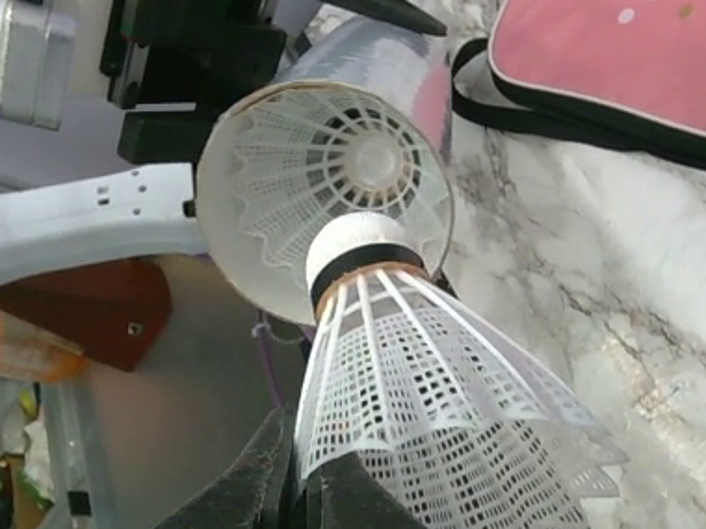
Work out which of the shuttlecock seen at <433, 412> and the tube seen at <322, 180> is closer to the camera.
shuttlecock
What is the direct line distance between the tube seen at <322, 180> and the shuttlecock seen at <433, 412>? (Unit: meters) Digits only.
0.093
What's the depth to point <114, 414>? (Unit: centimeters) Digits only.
84.2
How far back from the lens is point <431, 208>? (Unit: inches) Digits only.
7.3
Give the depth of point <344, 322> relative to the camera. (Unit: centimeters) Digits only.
14.3
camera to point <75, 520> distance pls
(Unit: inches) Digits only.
32.0
